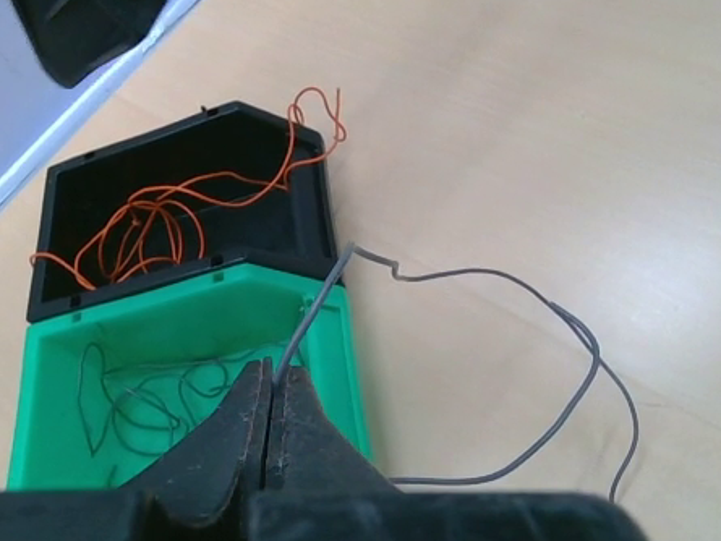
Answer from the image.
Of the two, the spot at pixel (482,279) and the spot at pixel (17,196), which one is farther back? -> The spot at pixel (17,196)
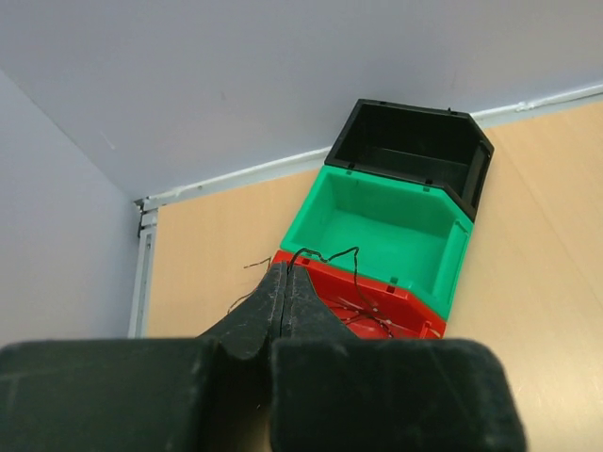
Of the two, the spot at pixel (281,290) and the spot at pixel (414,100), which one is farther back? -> The spot at pixel (414,100)
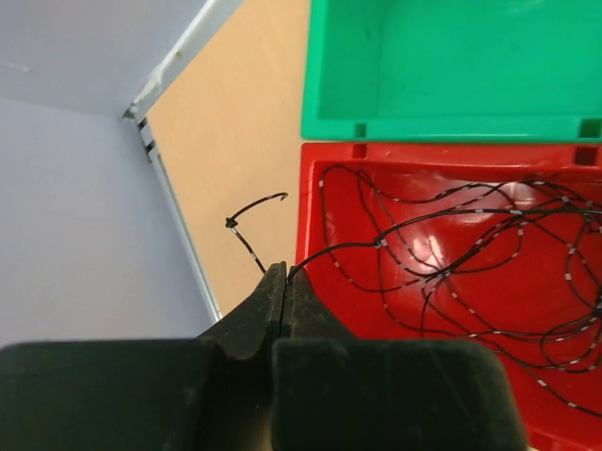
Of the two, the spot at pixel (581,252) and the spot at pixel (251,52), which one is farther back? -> The spot at pixel (251,52)
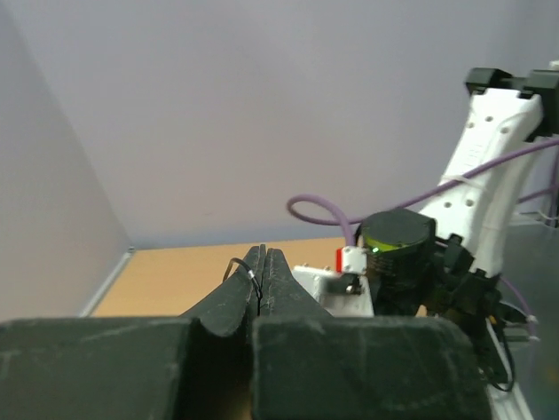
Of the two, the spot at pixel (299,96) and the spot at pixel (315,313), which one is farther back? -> The spot at pixel (299,96)
